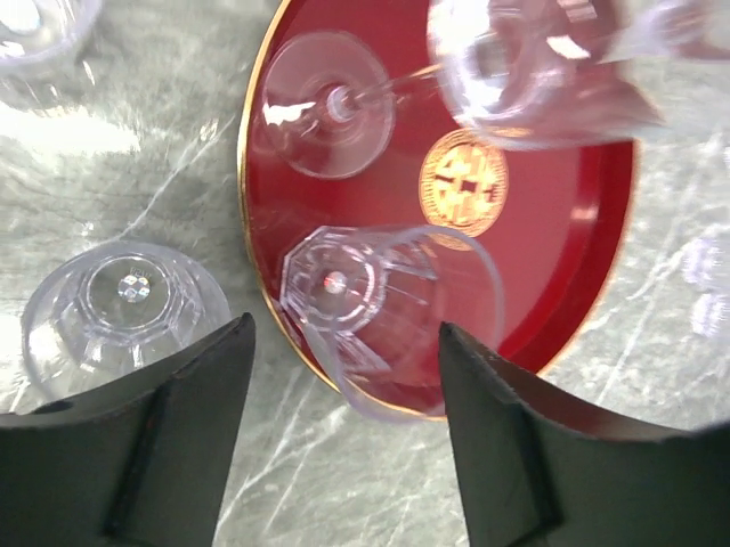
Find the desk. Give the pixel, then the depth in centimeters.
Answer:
[137,148], 20.0 centimeters

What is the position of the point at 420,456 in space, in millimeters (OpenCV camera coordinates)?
(41, 131, 324)

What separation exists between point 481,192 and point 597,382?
0.241 m

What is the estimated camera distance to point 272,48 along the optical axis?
20.4 centimetres

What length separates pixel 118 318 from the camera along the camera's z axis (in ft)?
0.689

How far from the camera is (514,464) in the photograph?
0.238 ft

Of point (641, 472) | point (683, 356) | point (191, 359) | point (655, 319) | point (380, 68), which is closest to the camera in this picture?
point (641, 472)

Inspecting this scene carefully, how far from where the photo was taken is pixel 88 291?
0.202 m

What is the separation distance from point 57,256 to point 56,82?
0.073 meters

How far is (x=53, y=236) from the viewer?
19.1 cm

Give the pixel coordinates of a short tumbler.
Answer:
(382, 313)

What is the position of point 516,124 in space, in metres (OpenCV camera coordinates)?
(0.046, -0.045, 0.133)

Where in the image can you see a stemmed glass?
(325,105)

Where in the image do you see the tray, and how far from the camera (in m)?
(570, 228), 0.349 m

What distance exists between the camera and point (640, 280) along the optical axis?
1.373ft

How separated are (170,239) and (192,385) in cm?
13.6

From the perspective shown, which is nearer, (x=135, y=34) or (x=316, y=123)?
(x=135, y=34)

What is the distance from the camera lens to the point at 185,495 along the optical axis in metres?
0.094

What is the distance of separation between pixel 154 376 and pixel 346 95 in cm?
18.5

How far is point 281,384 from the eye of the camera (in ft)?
0.846

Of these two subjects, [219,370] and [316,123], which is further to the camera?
[316,123]

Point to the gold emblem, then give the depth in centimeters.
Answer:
[464, 182], 28.8 centimeters
